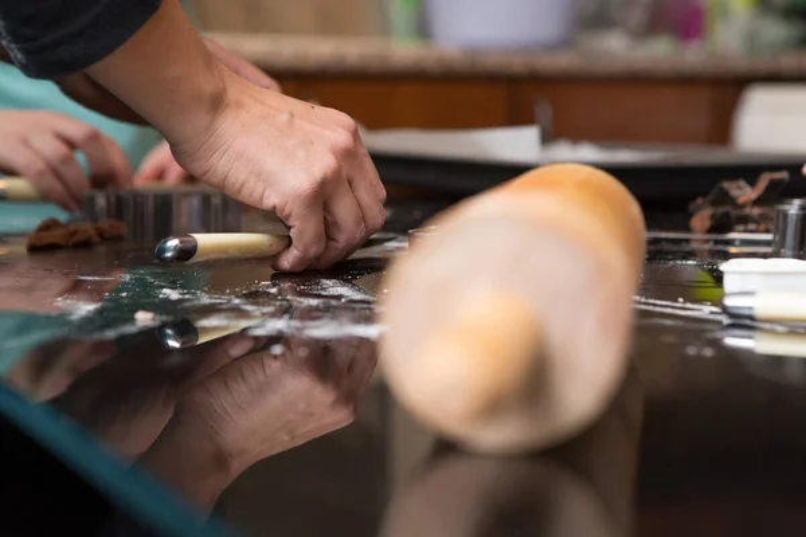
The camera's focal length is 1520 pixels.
- Depth-wise, how much farther is the dough located at (74, 234) than the rolling pin located at (516, 309)?
- 326 millimeters.
- Give me the depth of the round cookie cutter located at (177, 212).
- 837 millimeters.
- How far away does the surface at (203, 199) sit from the point where this was shot?
- 850 millimeters.
- Please give distance of the dough located at (74, 234) from the round cookie cutter located at (177, 212).
- 88 millimeters.
- Please estimate how far the rolling pin located at (516, 309) lies from the surface at (65, 137).
- 503 millimeters.
